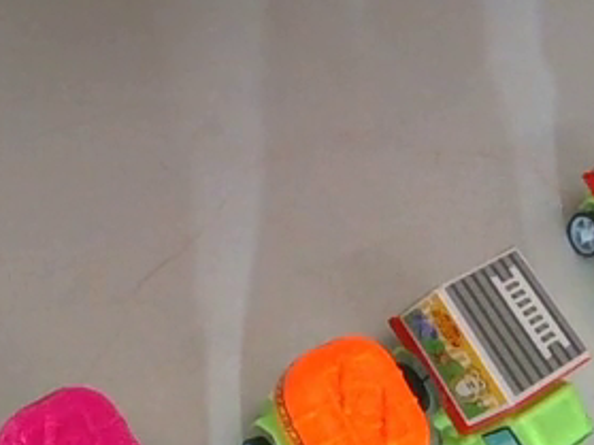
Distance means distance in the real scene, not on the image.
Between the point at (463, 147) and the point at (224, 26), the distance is 8.0 centimeters.
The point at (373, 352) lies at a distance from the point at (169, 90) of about 9.9 centimeters.
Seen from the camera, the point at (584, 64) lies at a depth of 29.0 centimeters.
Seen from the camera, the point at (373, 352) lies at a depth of 17.8 centimeters.
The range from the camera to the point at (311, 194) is 23.2 centimeters.
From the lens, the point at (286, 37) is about 25.6 centimeters away.
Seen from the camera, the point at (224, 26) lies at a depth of 25.0 centimeters.
